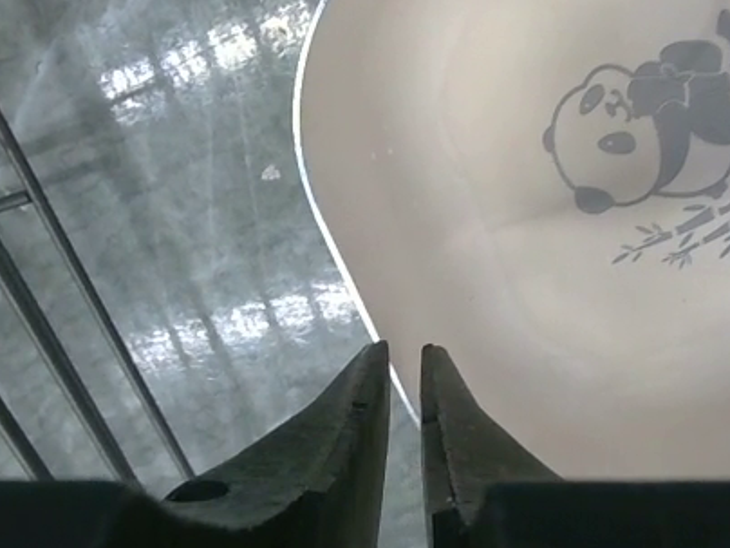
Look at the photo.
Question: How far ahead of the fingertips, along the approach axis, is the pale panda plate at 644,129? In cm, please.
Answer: 4.9 centimetres

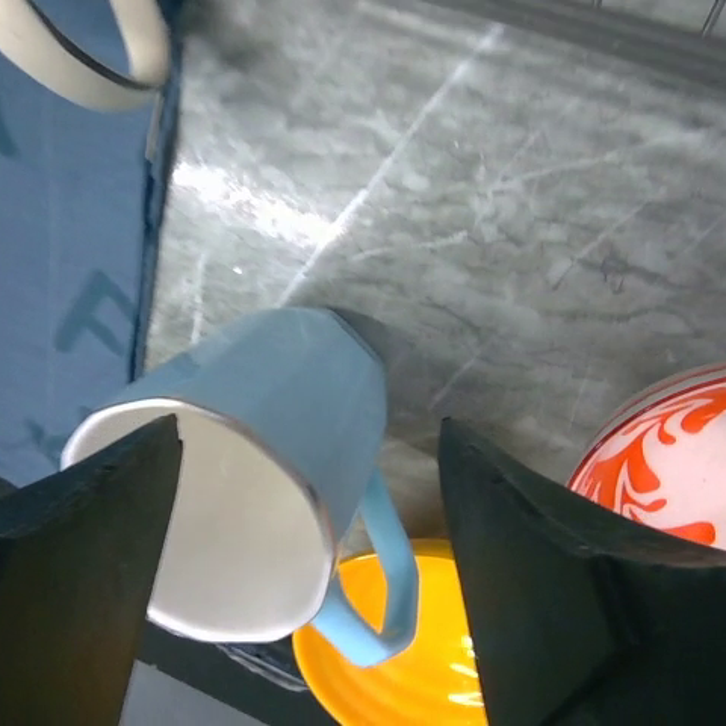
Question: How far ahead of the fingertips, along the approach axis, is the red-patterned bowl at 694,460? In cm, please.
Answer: 2.8 centimetres

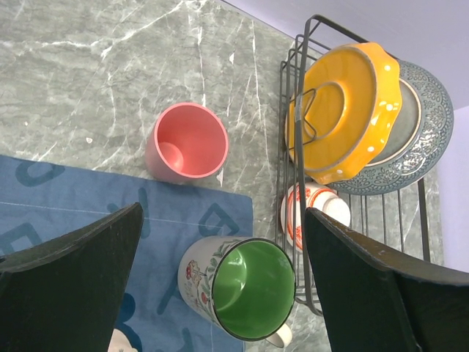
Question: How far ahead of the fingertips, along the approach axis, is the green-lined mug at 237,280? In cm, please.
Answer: 5.9 centimetres

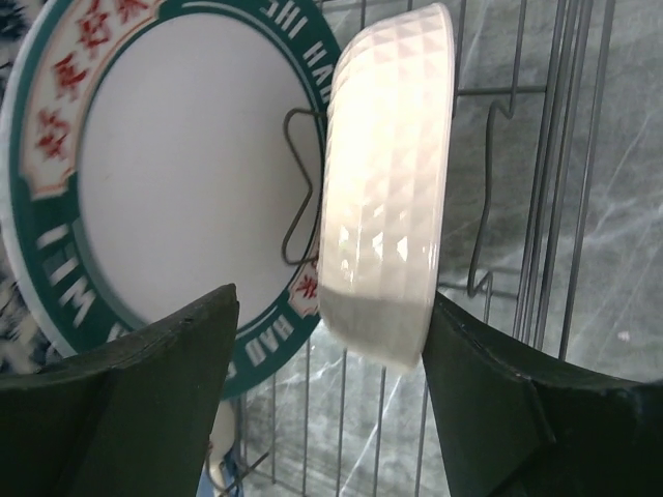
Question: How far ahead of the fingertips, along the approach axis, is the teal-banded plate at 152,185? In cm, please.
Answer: 3.8 centimetres

